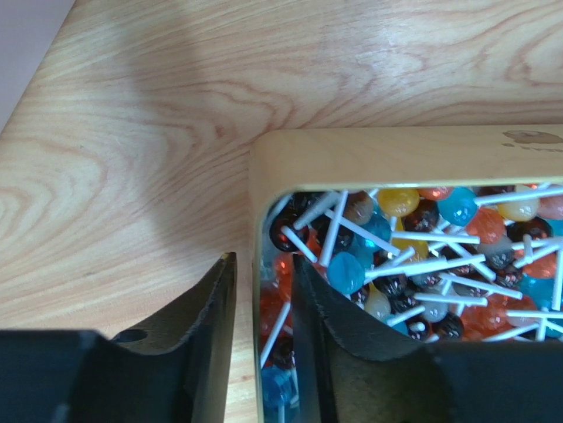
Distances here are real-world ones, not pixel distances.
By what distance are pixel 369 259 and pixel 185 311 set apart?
77mm

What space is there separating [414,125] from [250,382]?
0.487ft

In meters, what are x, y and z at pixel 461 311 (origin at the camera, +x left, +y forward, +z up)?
(-0.075, 0.160, -0.042)

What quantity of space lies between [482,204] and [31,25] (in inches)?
6.15

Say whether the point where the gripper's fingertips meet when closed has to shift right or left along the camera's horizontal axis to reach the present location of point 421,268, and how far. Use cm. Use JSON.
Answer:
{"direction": "right", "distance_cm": 6.0}

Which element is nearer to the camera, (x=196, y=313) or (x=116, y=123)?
(x=196, y=313)

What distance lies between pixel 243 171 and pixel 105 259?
6.8 centimetres

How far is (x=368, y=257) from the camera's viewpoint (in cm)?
14.2

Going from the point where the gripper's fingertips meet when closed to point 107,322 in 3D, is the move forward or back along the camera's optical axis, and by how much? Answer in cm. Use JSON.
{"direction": "forward", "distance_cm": 1.9}

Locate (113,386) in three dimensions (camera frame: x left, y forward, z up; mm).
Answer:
(17, 37, -18)

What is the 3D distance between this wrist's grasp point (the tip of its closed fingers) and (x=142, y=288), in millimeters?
56

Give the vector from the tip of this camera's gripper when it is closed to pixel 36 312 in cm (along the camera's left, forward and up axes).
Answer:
(10.1, 1.2, -2.4)

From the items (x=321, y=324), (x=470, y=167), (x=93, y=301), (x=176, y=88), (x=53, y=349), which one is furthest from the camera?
(x=93, y=301)

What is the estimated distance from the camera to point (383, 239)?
0.458 ft

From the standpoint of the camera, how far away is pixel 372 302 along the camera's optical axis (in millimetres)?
152

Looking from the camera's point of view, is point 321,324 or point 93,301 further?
point 93,301

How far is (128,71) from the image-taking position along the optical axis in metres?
0.122

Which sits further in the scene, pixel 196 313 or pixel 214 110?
pixel 214 110

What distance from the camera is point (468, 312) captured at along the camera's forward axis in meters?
0.161

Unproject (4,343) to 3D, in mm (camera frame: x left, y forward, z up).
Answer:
(24, 32, -11)

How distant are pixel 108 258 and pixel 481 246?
0.486 ft

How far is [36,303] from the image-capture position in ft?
0.519

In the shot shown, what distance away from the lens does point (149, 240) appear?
0.151 metres

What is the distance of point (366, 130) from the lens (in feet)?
0.450

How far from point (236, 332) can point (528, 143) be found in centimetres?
14.0

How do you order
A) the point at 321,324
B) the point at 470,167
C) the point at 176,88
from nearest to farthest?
the point at 321,324 → the point at 470,167 → the point at 176,88

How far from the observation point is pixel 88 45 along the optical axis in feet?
0.383
